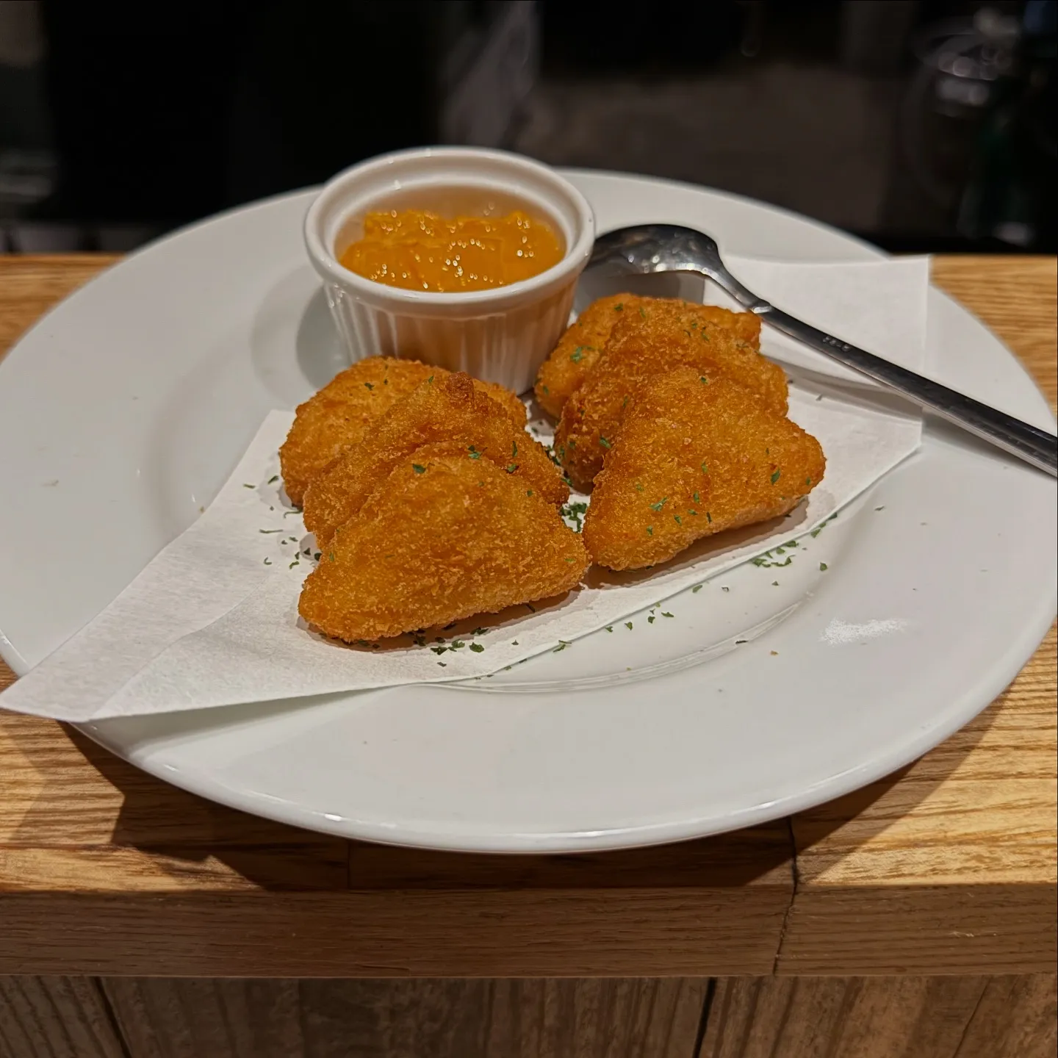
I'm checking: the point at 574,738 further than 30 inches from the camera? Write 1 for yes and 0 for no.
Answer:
0
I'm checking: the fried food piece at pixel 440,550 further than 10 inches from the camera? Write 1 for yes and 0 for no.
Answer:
1
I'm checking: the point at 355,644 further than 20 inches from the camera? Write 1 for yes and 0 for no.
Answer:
0
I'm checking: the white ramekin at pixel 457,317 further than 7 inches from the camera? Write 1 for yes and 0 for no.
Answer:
1
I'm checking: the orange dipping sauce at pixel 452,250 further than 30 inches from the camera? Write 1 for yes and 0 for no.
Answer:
0
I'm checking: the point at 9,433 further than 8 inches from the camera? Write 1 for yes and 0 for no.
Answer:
1
